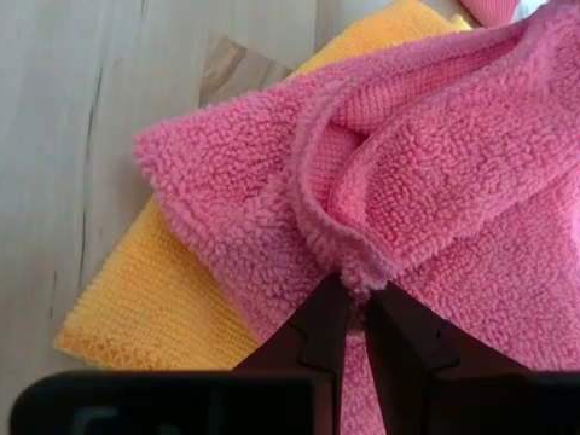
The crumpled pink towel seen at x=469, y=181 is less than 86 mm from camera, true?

no

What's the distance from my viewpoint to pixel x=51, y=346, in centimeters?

Approximately 10.3 cm.

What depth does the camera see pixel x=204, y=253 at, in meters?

Close to 0.112 m.

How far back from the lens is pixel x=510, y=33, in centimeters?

It's roughly 11.7 cm from the lens.

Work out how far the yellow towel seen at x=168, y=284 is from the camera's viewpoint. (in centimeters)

That's 11.8 cm.

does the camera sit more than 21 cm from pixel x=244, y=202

no

